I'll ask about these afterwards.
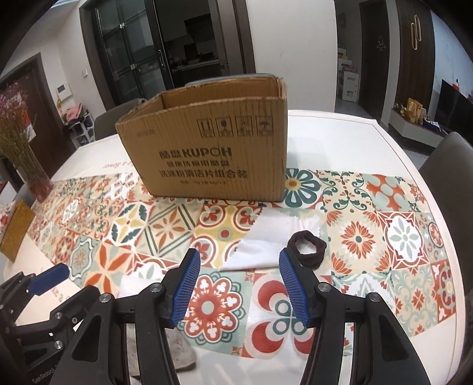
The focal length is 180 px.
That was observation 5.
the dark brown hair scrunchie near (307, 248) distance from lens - 20cm
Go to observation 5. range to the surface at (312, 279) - 8cm
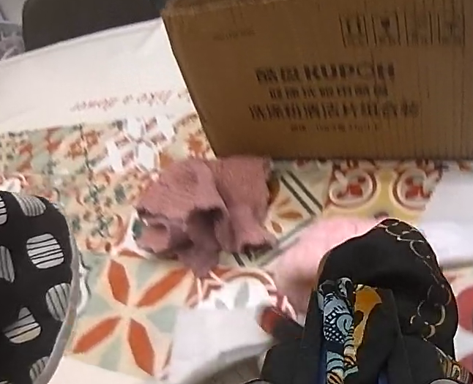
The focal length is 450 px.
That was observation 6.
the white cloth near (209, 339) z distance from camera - 29cm
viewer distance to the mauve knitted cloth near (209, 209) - 32cm
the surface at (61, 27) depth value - 89cm
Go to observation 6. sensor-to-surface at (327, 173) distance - 36cm
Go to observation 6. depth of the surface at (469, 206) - 29cm
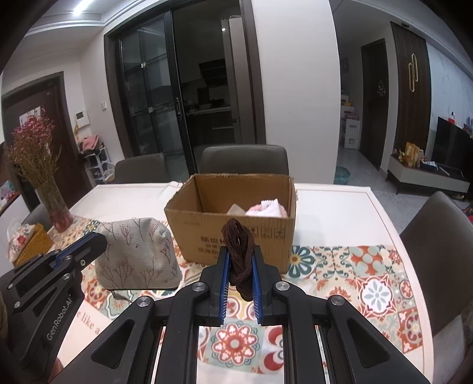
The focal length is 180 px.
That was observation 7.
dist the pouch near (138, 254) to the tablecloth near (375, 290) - 41cm
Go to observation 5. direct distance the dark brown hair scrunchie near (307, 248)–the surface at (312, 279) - 13cm
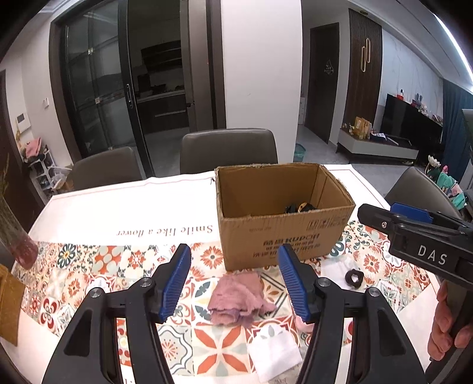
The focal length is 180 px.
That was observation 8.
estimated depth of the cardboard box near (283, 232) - 27cm
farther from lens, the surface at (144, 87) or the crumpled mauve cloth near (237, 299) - The surface at (144, 87)
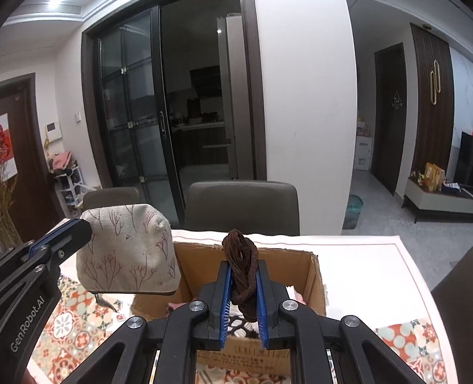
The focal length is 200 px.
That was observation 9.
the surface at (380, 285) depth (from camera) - 33cm
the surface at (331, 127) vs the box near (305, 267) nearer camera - The box near (305, 267)
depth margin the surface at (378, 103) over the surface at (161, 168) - 82cm
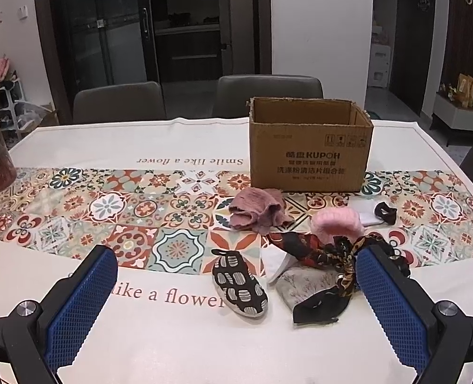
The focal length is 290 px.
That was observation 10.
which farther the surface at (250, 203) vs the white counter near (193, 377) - The surface at (250, 203)
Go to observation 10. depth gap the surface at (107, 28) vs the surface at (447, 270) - 114cm
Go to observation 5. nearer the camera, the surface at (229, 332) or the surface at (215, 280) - The surface at (229, 332)
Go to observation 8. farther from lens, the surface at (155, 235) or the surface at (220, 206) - The surface at (155, 235)
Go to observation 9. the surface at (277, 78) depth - 106cm
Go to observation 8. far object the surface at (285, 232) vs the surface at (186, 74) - The surface at (186, 74)
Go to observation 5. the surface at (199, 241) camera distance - 23cm
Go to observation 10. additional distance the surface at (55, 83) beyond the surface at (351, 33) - 33cm
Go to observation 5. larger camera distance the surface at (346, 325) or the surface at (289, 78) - The surface at (289, 78)
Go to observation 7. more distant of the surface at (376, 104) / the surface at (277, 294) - The surface at (376, 104)
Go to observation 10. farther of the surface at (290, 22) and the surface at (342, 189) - The surface at (290, 22)
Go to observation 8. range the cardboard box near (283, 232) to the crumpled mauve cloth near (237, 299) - 13cm
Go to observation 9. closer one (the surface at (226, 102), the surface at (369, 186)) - The surface at (226, 102)
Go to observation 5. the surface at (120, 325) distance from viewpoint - 6cm
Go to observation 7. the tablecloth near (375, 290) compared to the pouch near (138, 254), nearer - The pouch
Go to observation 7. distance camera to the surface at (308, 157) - 136cm
